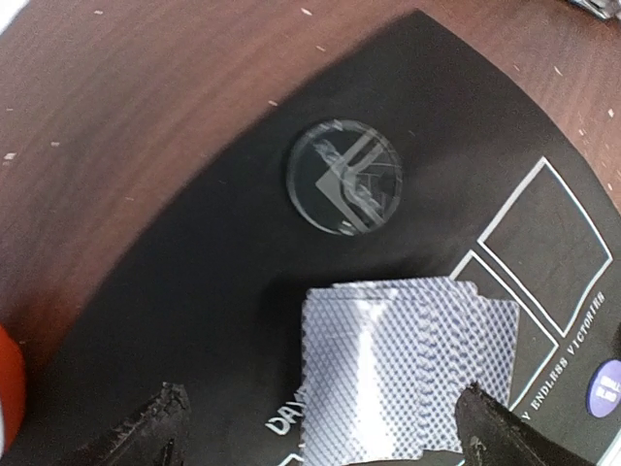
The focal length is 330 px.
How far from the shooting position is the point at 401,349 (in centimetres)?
14.6

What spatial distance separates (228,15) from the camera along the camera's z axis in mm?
185

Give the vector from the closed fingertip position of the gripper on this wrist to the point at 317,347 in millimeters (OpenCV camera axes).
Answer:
(-2, -3, 55)

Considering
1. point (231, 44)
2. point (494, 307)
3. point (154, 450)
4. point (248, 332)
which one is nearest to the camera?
point (154, 450)

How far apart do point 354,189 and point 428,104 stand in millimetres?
72

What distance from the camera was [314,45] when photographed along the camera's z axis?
185 mm

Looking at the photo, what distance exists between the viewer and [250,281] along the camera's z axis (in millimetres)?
165

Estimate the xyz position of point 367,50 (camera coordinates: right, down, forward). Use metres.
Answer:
(0.029, -0.119, 0.177)

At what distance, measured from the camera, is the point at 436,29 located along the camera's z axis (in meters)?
0.18

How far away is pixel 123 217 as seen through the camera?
0.17 m

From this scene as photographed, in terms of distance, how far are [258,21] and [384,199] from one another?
5.87 inches

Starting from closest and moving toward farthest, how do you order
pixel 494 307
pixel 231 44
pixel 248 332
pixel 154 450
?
pixel 154 450 → pixel 494 307 → pixel 248 332 → pixel 231 44

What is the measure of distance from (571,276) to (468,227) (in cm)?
8.9

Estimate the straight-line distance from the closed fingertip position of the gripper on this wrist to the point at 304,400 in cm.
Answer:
6.3

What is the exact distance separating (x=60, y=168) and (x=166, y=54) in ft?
0.35

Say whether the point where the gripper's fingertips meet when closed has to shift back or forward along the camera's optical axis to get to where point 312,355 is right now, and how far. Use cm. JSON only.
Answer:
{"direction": "forward", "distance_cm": 5.5}

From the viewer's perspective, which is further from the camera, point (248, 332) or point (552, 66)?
point (552, 66)

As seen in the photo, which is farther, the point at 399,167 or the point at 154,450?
the point at 399,167

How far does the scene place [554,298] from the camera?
0.17m

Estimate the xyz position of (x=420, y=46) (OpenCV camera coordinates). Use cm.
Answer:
(6.5, -12.6, 17.7)

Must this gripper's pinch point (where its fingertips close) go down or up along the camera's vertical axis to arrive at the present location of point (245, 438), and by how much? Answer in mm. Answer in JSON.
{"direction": "down", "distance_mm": 57}

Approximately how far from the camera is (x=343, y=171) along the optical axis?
0.17m

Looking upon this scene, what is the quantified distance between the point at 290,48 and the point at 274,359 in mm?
187

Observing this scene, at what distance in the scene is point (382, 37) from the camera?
178mm

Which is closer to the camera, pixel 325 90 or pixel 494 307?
pixel 494 307

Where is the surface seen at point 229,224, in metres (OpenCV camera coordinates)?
(-0.047, -0.009, 0.166)

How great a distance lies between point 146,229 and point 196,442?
12.5 cm
